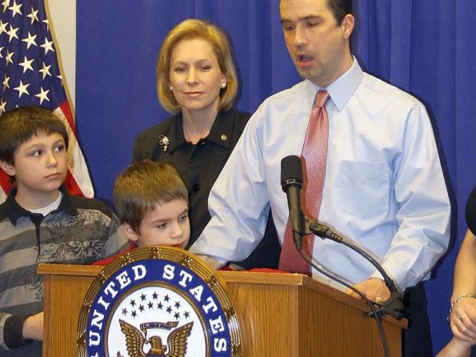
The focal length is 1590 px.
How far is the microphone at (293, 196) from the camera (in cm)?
264.8
